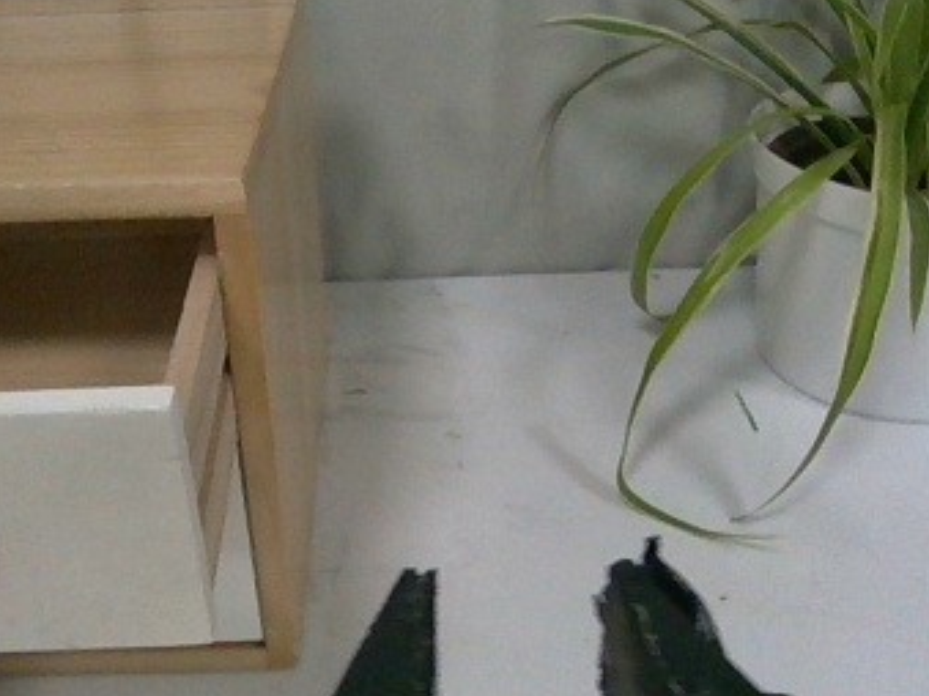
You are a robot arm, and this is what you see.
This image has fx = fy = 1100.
| the drawer at pixel (56, 522) lateral side vs the fingertips | left |
| end effector approach offset of the drawer at pixel (56, 522) | 13 cm |
